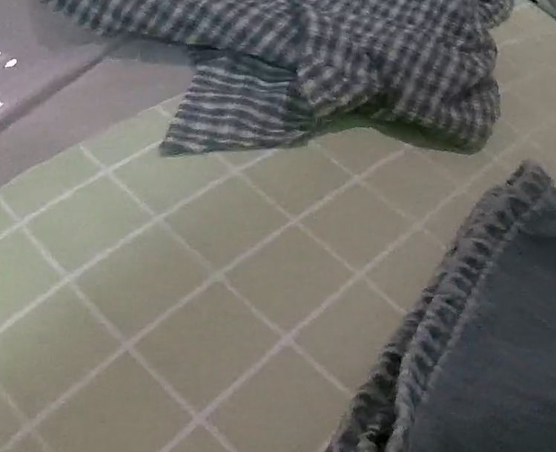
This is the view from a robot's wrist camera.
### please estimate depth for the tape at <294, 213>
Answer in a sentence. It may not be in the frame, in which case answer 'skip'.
skip

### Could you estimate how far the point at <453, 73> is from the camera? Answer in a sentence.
I'd say 30.7 centimetres.

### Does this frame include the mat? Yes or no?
Yes.

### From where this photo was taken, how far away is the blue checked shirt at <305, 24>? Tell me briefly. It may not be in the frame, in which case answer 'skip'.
Roughly 29.8 centimetres.

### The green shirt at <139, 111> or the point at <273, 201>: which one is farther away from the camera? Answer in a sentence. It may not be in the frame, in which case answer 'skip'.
skip

